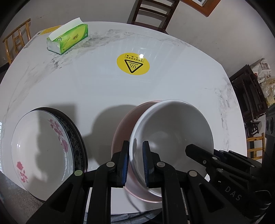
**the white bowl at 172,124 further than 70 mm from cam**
yes

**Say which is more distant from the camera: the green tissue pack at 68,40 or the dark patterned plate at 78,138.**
green tissue pack

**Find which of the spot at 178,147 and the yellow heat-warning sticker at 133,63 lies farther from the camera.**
yellow heat-warning sticker at 133,63

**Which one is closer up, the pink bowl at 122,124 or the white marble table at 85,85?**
pink bowl

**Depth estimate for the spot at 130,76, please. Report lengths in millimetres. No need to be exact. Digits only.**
261

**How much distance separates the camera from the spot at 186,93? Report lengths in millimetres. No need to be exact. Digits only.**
296

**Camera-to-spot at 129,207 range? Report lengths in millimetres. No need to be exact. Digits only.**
160

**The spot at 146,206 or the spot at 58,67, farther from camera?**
spot at 58,67

